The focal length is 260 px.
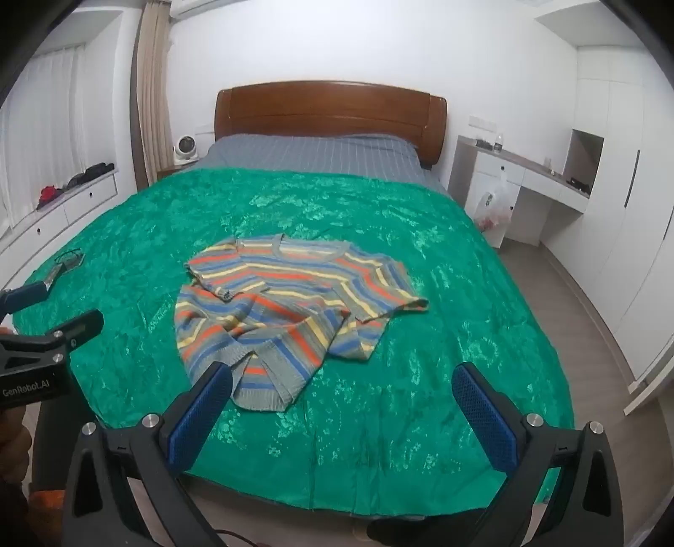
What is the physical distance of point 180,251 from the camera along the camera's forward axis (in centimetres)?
54.4

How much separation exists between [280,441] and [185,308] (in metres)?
0.27

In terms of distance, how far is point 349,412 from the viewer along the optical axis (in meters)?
0.30

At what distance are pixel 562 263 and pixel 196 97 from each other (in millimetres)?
3647

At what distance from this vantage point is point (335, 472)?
0.25 m

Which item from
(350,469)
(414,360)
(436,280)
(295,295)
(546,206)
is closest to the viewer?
(350,469)

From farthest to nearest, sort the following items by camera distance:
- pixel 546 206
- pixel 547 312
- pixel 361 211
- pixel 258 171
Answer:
pixel 546 206 > pixel 547 312 > pixel 258 171 > pixel 361 211

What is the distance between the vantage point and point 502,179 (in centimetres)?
138.8

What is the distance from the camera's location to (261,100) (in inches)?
60.18

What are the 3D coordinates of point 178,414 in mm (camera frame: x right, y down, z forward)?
(-54, 43, 66)

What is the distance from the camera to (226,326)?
0.38 meters

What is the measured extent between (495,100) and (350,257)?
2.08 metres

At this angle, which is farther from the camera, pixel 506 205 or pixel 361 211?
pixel 506 205

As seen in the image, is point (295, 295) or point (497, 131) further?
point (497, 131)

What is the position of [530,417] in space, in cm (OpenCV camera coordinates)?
(6.4, 4.4, 6.2)

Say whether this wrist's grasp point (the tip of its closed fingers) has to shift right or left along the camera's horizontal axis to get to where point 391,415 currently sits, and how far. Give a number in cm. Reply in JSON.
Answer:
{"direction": "right", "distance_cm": 6.5}

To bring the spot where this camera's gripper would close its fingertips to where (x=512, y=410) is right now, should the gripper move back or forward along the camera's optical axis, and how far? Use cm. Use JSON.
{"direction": "back", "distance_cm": 6.1}

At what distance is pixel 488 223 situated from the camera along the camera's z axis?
1580 mm

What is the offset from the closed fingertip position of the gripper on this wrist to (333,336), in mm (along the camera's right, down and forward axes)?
(-12, 38, 258)

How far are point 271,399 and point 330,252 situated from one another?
348 millimetres

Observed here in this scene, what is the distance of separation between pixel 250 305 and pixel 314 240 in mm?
268

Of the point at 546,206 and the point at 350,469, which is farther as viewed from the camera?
the point at 546,206

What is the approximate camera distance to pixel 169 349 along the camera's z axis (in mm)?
335

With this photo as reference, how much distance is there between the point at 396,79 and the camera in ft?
4.71

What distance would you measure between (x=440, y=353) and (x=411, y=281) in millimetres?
184

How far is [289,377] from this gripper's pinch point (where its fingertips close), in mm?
228

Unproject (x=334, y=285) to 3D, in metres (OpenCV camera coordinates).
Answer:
(-0.011, -0.004, 0.478)
